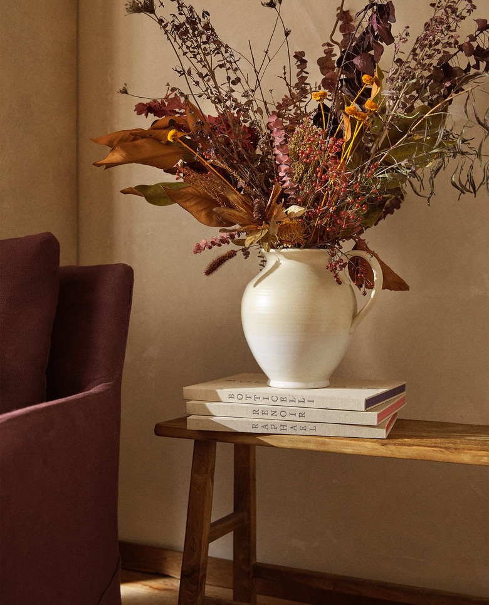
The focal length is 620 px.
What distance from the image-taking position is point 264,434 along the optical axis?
1.12 m

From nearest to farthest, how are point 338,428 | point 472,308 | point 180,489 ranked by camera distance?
point 338,428 < point 472,308 < point 180,489

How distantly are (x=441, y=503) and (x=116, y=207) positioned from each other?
1.19m

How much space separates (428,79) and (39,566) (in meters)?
1.07

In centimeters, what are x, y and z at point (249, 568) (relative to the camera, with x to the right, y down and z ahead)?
(1, 64, 150)

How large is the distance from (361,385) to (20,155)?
3.73 feet

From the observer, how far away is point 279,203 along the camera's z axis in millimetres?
1148

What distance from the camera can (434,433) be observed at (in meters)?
1.12

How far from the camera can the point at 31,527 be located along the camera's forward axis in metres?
0.88

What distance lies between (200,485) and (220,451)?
514 millimetres

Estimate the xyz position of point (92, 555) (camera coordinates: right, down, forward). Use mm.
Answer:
(-263, 439, 1076)

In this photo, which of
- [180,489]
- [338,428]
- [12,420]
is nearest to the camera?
[12,420]

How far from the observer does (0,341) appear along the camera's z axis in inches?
44.1

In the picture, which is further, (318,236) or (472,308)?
(472,308)

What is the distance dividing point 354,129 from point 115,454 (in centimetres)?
76

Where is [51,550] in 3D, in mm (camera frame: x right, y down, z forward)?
(-292, 375, 938)

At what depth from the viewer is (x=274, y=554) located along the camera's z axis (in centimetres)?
162

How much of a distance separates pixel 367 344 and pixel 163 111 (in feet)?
2.41

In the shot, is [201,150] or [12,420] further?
[201,150]

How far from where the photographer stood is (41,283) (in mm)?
1162

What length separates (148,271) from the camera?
1781 millimetres

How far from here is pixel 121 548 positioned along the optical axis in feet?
5.87
